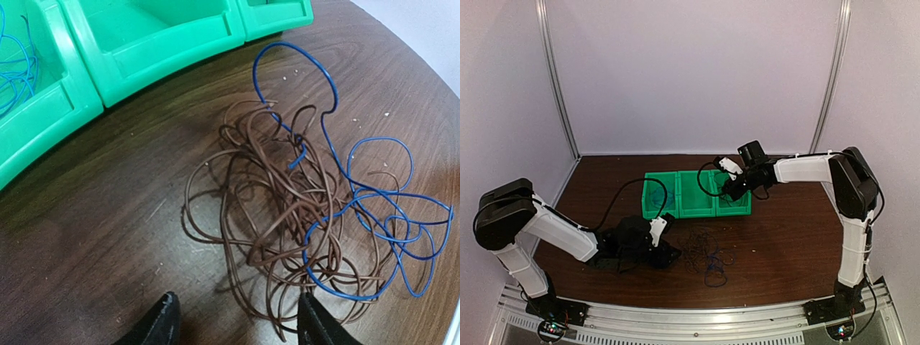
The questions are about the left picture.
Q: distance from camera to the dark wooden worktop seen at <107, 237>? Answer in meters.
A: around 0.114 meters
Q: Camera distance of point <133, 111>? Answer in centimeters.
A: around 15.2 centimeters
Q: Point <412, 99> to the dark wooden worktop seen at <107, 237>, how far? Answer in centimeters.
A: around 37.6 centimeters
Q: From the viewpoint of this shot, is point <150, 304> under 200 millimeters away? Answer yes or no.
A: yes
